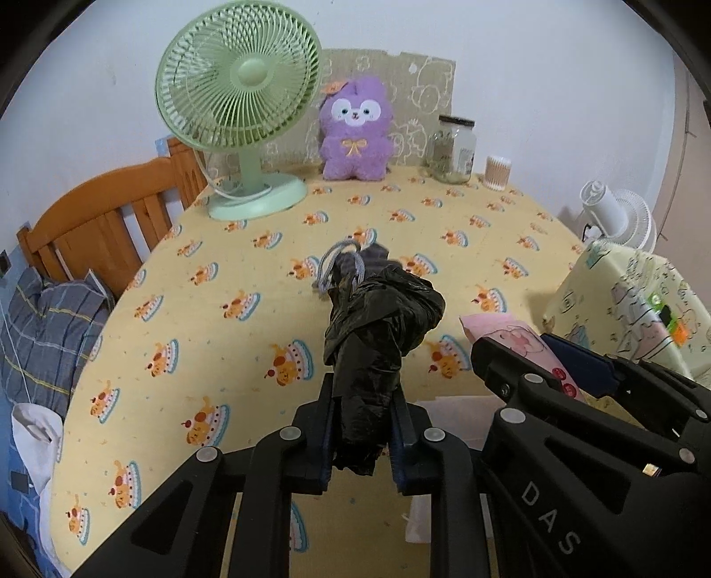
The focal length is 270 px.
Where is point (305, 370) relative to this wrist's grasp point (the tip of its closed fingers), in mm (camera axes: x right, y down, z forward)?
(-38, 8, 59)

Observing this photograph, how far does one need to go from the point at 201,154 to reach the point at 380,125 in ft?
1.29

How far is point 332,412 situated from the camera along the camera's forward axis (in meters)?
0.09

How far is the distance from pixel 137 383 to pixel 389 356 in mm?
212

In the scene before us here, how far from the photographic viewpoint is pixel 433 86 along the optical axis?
0.42m

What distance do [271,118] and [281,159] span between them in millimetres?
275

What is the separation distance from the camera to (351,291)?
0.13m

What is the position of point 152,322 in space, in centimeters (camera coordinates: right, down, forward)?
(-20.6, 1.2, 21.7)

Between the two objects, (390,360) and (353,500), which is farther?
(353,500)

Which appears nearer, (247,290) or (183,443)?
(183,443)

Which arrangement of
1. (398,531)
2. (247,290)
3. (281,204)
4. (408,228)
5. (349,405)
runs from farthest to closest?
(281,204)
(408,228)
(247,290)
(398,531)
(349,405)

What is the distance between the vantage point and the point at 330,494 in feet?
0.42

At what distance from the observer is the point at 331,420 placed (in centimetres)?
8.4

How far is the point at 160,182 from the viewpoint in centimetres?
46.1

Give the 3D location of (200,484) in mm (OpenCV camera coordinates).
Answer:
(-40, 44, 50)

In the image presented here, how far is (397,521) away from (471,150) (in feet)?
1.88

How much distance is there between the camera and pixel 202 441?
14.5cm

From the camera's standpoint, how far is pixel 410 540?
103mm

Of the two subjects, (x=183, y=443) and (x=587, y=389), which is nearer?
(x=587, y=389)

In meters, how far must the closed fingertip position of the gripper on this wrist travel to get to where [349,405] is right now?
0.04

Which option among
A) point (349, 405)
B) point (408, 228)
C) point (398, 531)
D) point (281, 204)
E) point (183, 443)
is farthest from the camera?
point (281, 204)

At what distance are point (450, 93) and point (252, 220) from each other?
50.3 cm

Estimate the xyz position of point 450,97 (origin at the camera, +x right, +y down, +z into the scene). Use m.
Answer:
(0.202, -0.470, 0.442)

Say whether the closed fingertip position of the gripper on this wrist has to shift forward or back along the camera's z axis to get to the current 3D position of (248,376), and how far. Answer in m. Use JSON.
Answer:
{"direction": "forward", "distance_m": 0.053}

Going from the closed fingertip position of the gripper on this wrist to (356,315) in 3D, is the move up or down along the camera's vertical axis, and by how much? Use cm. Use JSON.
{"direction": "up", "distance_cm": 3.3}

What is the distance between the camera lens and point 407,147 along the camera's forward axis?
53.0cm

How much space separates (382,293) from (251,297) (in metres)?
0.16
